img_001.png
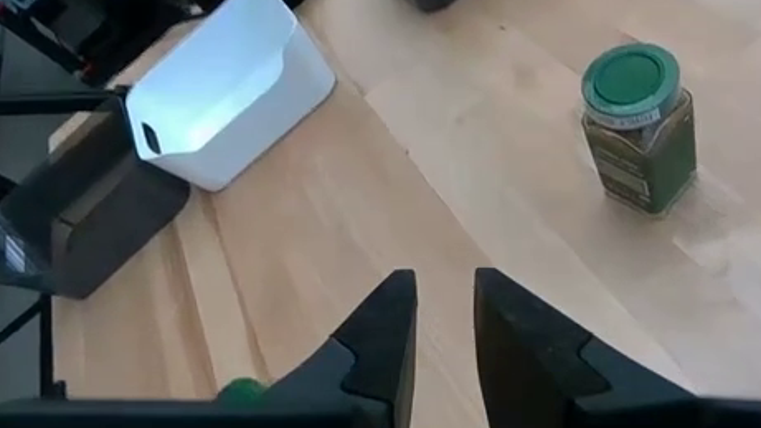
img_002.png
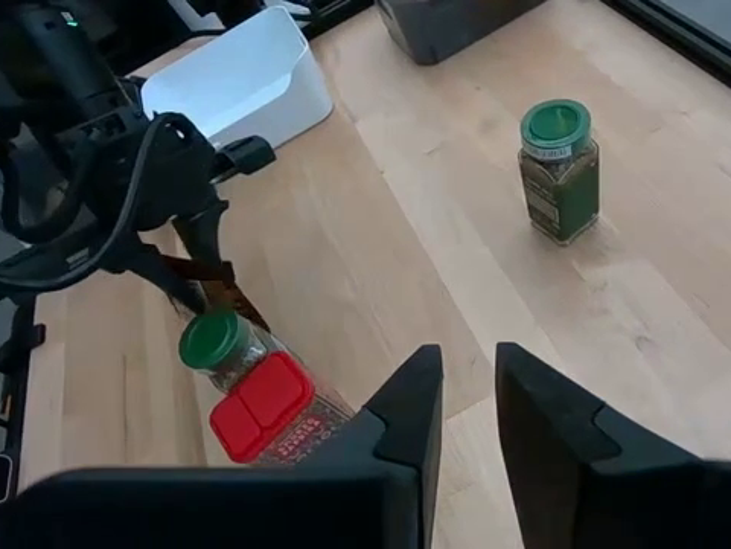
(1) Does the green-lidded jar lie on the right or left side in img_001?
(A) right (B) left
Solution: A
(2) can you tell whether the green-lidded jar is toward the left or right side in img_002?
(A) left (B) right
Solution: B
